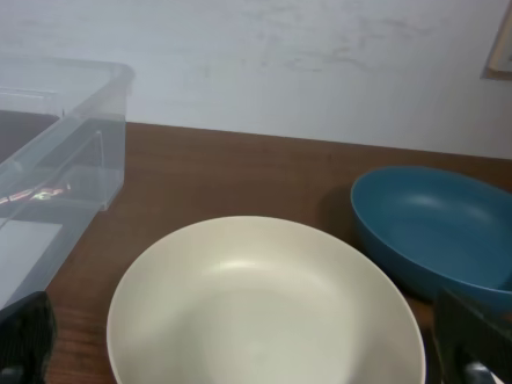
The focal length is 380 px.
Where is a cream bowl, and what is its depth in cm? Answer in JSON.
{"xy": [267, 308], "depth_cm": 30.9}
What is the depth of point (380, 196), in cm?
43.5
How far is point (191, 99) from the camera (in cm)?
60.0
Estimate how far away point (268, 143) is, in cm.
59.4
